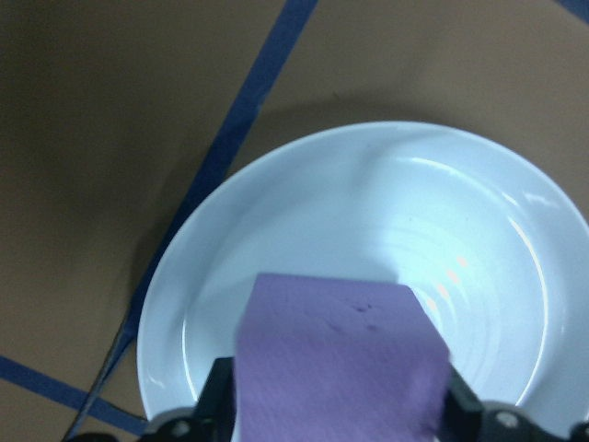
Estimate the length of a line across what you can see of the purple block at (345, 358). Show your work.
Physical size ≈ 6.6 cm
Opposite edges: (235, 358), (447, 358)
Size in the image = 447 - 235 = 212 px
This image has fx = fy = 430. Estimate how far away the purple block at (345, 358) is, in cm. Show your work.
Depth = focal length · physical size / size in the image = 430 · 6.6 / 212 = 13.4 cm
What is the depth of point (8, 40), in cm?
15.8
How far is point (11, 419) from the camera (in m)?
0.197
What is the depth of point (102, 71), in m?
0.163
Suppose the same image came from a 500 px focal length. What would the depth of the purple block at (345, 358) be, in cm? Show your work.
Depth = focal length · physical size / size in the image = 500 · 6.6 / 212 = 15.6 cm
